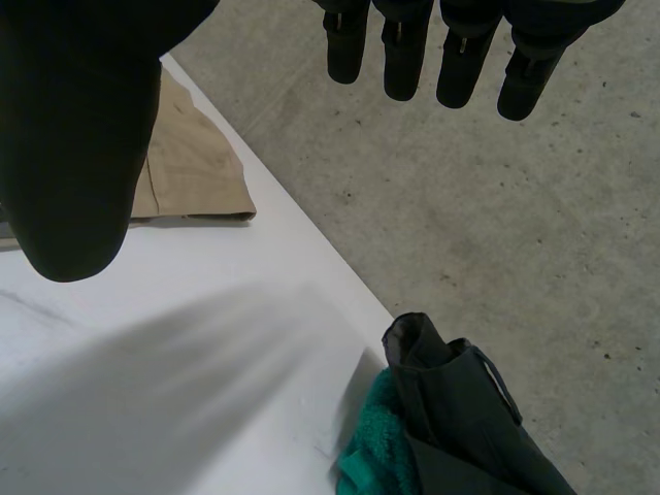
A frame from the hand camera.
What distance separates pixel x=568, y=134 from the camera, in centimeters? It's 56.6 centimeters away.
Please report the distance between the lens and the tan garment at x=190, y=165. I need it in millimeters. Its depth is about 367 millimeters.
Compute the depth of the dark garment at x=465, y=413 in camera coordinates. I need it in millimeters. Roughly 245 millimeters.
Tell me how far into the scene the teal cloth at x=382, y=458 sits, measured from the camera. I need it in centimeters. 26.2 centimeters.
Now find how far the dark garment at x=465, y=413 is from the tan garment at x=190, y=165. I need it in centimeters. My estimate is 29.7 centimeters.
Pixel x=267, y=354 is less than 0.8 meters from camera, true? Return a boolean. True
